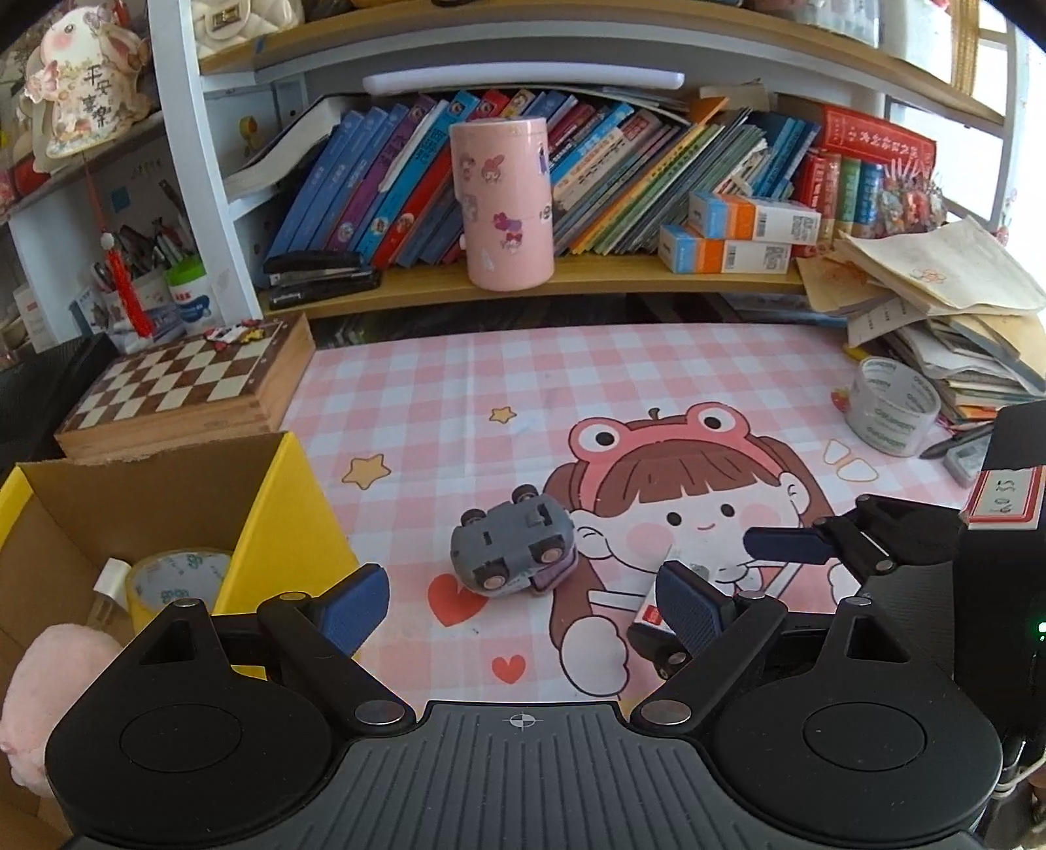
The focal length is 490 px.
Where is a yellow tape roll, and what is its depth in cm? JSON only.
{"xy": [177, 582], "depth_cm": 20.8}
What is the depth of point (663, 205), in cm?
46.3
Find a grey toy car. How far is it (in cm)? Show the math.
Location: (514, 552)
Edges: (456, 575), (573, 520)
Span in pixels = sqrt((573 - 456)**2 + (575 - 520)**2) = 129 px
Physical span ~ 6.3 cm
Depth = focal length * physical span / span in pixels = 490 * 6.3 / 129 = 23.9 cm
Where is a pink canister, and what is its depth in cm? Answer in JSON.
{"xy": [507, 203], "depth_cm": 38.4}
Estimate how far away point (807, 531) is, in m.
0.20
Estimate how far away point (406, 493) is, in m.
0.31
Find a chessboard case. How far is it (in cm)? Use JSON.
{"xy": [190, 386], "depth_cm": 35.3}
